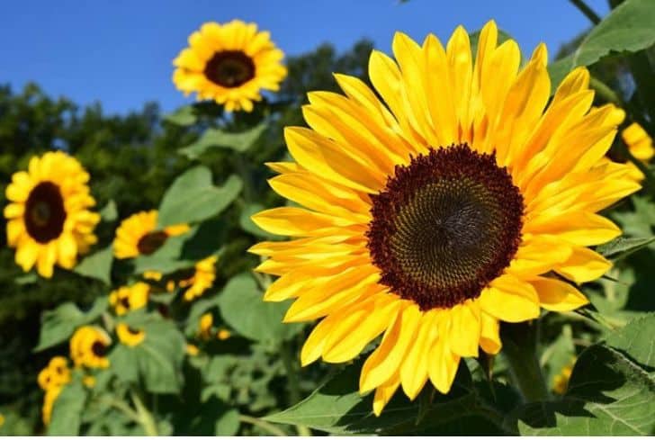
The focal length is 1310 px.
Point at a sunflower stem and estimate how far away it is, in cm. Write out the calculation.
Position in the image: (524, 360)
Edges: (515, 324), (535, 401)
Span in the image = sqrt((535 - 515)^2 + (401 - 324)^2) = 80 px
True span ≈ 3.4 cm
Depth = focal length * true span / span in the image = 1310 * 3.4 / 80 = 55.7 cm
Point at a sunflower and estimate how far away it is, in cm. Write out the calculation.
Position in the image: (439, 208)
Edges: (301, 351), (587, 76)
Span in the image = sqrt((587 - 301)^2 + (351 - 76)^2) = 397 px
True span ≈ 17.3 cm
Depth = focal length * true span / span in the image = 1310 * 17.3 / 397 = 57.1 cm
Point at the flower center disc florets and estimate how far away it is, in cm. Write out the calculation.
Position in the image: (444, 227)
Edges: (396, 291), (495, 158)
Span in the image = sqrt((495 - 396)^2 + (291 - 158)^2) = 166 px
True span ≈ 7.4 cm
Depth = focal length * true span / span in the image = 1310 * 7.4 / 166 = 58.4 cm
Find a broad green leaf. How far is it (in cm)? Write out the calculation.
Position in the image: (396, 415)
Edges: (266, 417), (500, 413)
Span in the image = sqrt((500 - 266)^2 + (417 - 413)^2) = 234 px
True span ≈ 10.0 cm
Depth = focal length * true span / span in the image = 1310 * 10.0 / 234 = 56.0 cm
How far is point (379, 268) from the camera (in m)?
0.593
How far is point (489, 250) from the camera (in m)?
0.570
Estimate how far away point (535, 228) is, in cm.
55.0
